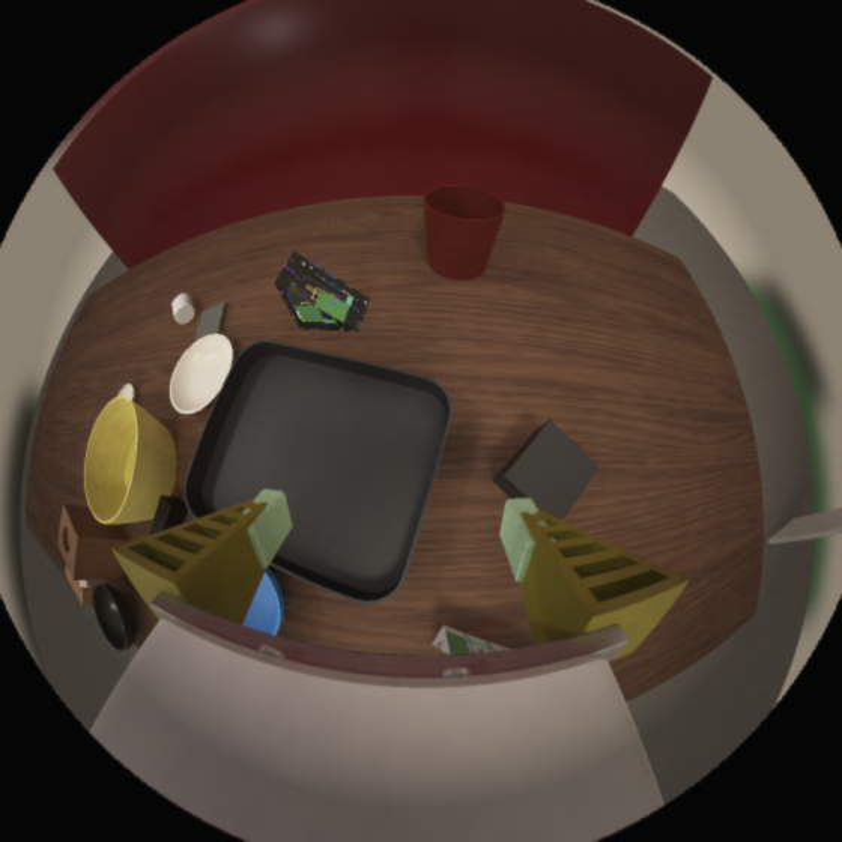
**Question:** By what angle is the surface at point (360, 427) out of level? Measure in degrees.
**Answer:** 0

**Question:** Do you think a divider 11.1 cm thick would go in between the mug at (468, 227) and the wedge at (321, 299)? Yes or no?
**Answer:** no

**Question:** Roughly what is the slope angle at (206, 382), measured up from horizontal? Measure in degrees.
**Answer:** 0

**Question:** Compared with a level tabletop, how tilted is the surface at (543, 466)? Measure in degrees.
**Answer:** 0

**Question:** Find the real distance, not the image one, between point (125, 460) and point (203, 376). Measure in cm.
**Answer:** 15.7

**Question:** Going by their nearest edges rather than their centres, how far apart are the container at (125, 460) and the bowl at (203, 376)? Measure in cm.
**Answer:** 2.6

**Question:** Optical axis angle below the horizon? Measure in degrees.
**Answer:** 71

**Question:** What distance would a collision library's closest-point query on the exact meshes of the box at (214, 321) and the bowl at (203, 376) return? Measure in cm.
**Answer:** 1.2

